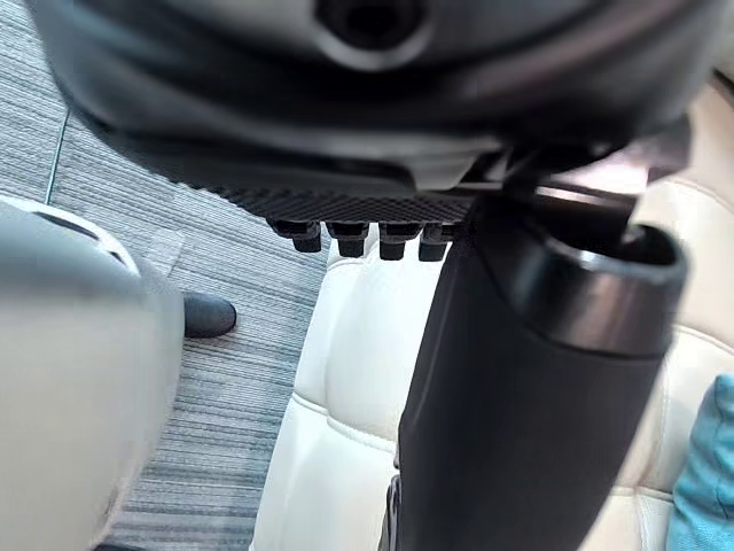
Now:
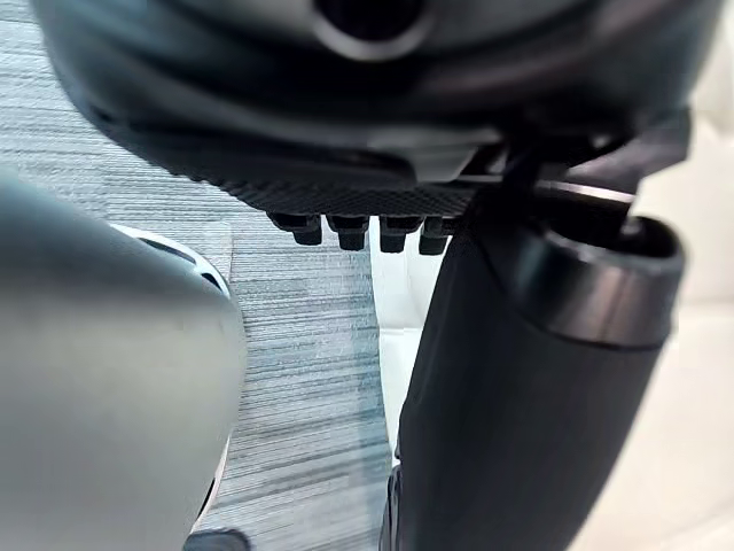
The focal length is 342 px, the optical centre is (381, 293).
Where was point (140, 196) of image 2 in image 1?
[102, 181]
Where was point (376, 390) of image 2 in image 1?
[268, 455]
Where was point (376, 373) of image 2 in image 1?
[275, 437]
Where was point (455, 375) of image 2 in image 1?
on the gripper
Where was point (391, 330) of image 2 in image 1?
[302, 399]
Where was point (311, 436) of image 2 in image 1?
[176, 487]
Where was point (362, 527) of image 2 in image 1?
out of view
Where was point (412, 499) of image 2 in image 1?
on the gripper
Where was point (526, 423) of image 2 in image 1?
on the gripper
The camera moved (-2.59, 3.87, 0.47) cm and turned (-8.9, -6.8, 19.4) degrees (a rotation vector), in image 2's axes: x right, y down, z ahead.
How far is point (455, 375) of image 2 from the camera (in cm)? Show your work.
Match in image 1: it moves with the camera, so can't triangulate
Estimated depth ≈ 5.3 cm
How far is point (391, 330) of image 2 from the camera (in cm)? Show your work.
Match in image 1: (302, 399)
Lens distortion: small
Without the rotation = (302, 399) rotated by (8.9, 6.8, -19.4) degrees = (374, 355)
Shift in y = 355 - 330 = 25 px
Pixels from centre = 355 - 293 = 62 px
Depth = (focal length × move down - pixels from centre × move ahead) / shift = (342 × 3.87 - 62 × 0.47) / 25 = (1323.54 - 29.14) / 25 = 1294.4 / 25 = 51.8 cm
